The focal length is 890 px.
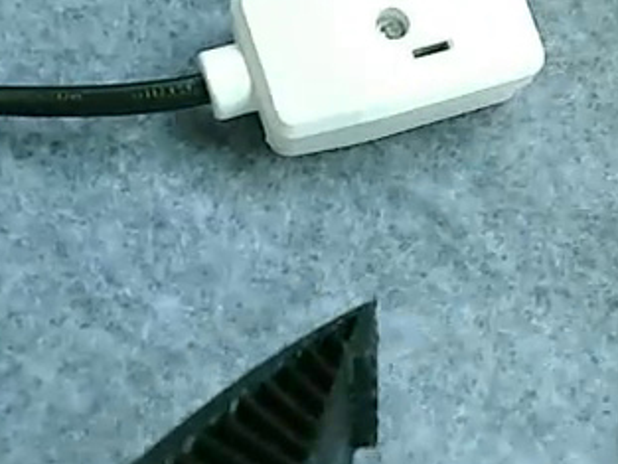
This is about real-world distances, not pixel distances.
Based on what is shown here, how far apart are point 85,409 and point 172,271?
26mm

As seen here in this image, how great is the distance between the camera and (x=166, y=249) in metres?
0.16

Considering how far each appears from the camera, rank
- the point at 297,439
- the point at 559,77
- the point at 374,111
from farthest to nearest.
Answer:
1. the point at 559,77
2. the point at 374,111
3. the point at 297,439

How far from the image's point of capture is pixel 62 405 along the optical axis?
15.4cm

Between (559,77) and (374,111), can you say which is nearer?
(374,111)

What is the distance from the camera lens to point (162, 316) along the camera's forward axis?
158mm

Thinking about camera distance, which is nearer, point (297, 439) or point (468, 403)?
point (297, 439)

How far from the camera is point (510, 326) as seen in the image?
162mm

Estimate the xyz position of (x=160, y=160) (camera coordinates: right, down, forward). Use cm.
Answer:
(-2.6, -1.3, 16.3)

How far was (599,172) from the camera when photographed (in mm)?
169

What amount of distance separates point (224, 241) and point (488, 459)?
0.06m

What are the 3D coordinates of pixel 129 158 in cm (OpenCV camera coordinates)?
(-3.1, -1.3, 16.2)

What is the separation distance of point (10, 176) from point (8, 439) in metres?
0.04

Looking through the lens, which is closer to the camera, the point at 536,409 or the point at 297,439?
the point at 297,439

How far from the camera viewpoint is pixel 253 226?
0.531 feet

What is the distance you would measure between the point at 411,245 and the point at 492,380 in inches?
1.12

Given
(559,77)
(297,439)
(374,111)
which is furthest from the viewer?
(559,77)

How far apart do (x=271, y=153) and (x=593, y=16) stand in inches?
2.81

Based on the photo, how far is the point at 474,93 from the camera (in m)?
0.15

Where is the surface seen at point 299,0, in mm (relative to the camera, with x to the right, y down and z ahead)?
(-2, -39, 150)

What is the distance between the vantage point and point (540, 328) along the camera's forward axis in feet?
0.53

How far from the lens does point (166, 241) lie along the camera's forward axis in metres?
0.16
